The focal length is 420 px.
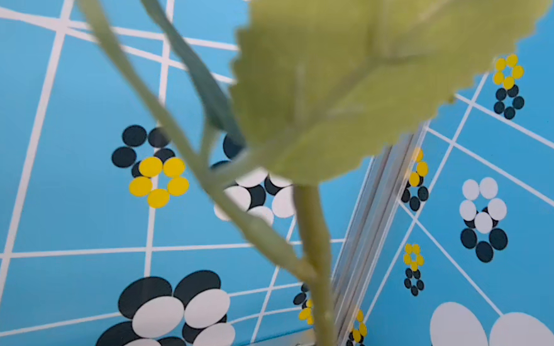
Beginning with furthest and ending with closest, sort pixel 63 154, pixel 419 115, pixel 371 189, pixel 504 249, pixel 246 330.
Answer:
pixel 246 330
pixel 371 189
pixel 504 249
pixel 63 154
pixel 419 115

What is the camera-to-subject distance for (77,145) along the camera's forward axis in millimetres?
379

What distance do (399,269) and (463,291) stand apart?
0.309ft

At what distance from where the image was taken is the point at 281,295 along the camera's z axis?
600 millimetres

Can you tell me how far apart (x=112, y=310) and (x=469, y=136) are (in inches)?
16.79

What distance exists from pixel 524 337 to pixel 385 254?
189 millimetres

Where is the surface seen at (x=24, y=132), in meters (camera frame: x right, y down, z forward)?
(-0.201, -0.031, 0.357)

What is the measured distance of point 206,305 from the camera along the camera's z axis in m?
0.54

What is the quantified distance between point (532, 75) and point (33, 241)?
19.04 inches

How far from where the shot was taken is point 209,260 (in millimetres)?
511

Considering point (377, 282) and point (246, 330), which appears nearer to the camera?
point (377, 282)

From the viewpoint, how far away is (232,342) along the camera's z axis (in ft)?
1.96

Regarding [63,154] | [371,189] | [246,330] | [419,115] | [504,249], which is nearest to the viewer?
[419,115]

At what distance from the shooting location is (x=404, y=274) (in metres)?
0.52

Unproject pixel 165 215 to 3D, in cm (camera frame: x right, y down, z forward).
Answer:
(-11.3, 4.0, 45.5)

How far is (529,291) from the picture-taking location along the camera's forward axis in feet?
1.26

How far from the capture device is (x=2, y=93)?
33.5 cm

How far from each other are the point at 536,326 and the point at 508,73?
0.23 metres

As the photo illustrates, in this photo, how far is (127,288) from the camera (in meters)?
0.48

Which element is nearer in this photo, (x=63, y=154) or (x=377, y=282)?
(x=63, y=154)

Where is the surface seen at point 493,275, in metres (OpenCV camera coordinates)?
(0.223, 0.098, 0.415)

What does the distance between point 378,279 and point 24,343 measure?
0.41 meters
